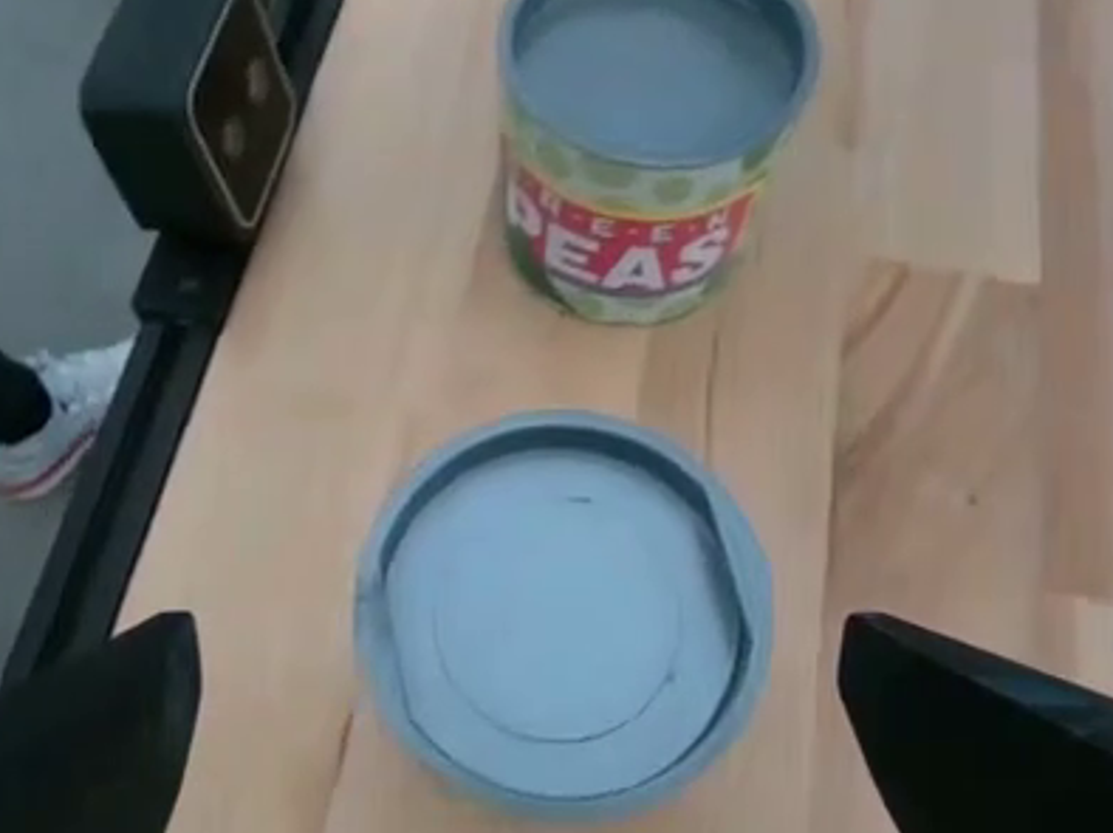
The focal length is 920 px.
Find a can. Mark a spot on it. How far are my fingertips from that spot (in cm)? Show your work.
Where the fingertips would meet: at (536, 646), depth ≈ 10.9 cm
Can: at (659, 63), depth ≈ 19.0 cm
Forward = object depth − fingertip depth = 19.0 − 10.9 = 8.1 cm
Right of the fingertips ≈ 3.4 cm
Down from the fingertips ≈ -10.7 cm
Straight-line distance = √(forward² + right² + down²) = √(8.1² + 3.4² + (-10.7)²) = 13.8 cm
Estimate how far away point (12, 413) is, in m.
1.00
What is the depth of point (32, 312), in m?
1.20
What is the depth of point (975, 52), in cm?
25.1
